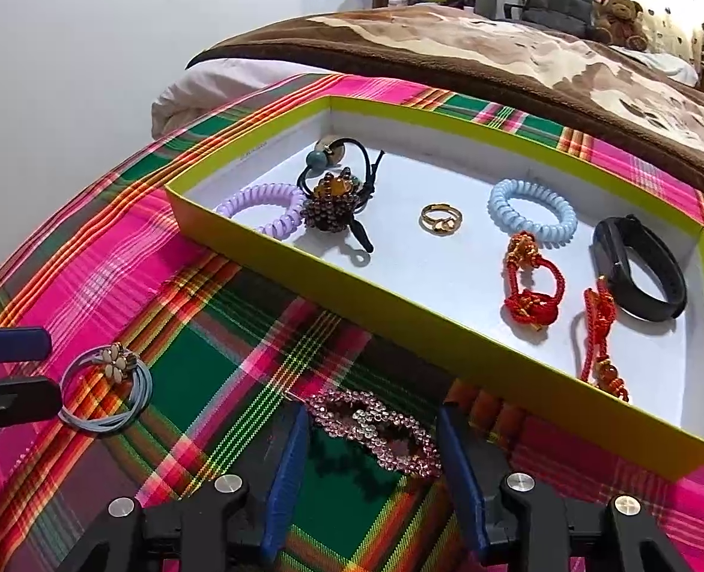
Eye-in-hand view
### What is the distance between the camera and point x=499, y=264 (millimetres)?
166 mm

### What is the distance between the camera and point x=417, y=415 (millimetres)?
122 mm

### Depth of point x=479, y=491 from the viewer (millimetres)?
69 mm

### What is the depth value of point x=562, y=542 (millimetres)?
49 mm

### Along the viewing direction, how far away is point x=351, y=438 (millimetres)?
117 mm

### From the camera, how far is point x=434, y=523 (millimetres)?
95 mm

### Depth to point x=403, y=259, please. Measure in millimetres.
171 mm

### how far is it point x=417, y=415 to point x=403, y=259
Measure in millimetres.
76 mm

